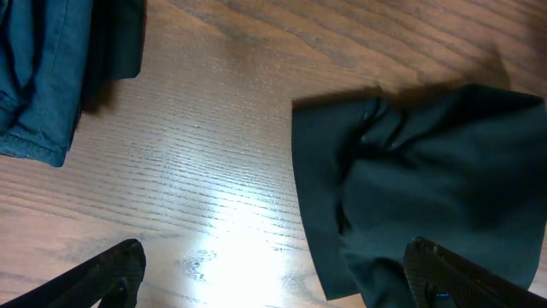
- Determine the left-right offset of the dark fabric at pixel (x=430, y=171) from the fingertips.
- 12.8 cm right
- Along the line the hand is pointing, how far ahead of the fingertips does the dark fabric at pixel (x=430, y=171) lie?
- About 12.7 cm
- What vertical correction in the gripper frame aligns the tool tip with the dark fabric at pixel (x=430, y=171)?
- 4.0 cm down
